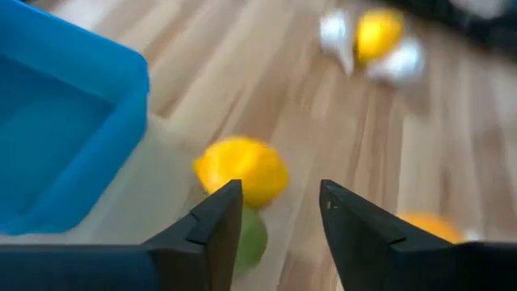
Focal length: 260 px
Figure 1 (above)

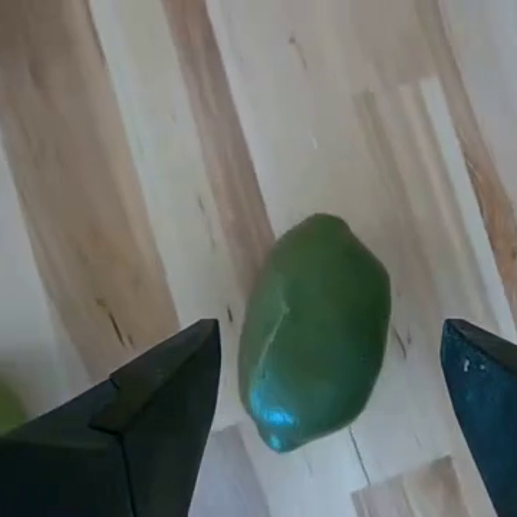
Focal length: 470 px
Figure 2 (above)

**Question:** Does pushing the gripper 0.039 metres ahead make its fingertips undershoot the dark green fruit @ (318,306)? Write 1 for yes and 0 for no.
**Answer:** 0

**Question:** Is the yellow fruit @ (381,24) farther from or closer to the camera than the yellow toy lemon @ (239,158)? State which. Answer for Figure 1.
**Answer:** farther

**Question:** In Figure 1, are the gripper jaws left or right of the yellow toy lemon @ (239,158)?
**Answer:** right

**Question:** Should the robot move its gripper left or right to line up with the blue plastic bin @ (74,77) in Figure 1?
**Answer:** left

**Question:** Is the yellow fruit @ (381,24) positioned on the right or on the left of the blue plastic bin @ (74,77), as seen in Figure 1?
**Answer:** right

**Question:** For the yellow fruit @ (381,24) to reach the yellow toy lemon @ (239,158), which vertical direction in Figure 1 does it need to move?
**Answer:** down

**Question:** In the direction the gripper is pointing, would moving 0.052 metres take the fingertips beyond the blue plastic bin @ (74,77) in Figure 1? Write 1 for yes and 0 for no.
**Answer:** 0

